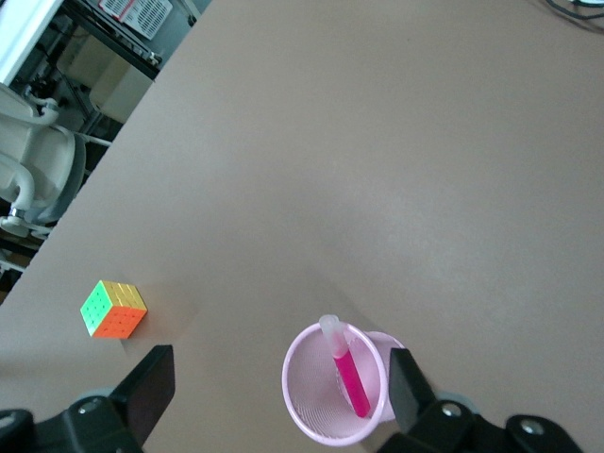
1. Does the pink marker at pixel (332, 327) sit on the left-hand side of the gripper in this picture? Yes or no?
no
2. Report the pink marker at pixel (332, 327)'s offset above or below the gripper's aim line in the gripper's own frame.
down: 2.1 centimeters
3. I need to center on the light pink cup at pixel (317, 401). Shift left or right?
right
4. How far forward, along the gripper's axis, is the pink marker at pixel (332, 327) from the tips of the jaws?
~11.1 centimeters
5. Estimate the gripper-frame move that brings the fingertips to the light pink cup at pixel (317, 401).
right: 2.2 centimeters, down: 10.4 centimeters and forward: 15.2 centimeters
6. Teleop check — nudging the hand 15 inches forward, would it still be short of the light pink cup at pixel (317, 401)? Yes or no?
no
